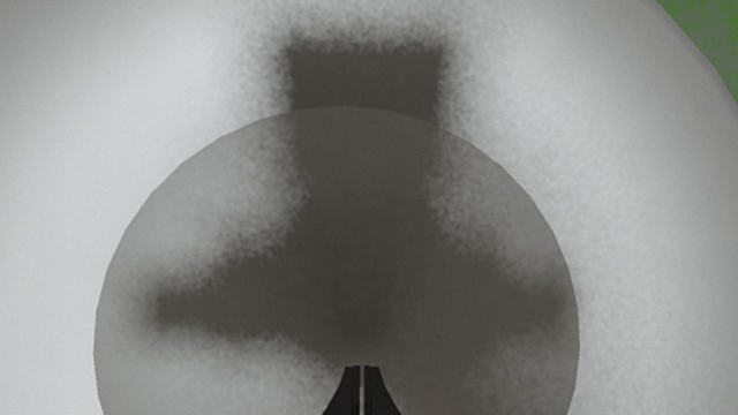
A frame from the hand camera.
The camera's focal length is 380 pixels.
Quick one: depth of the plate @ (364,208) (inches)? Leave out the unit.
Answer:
5
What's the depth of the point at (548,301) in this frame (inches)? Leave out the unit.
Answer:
5
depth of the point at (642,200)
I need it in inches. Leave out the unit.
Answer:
4
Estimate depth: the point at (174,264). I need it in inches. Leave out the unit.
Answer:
4
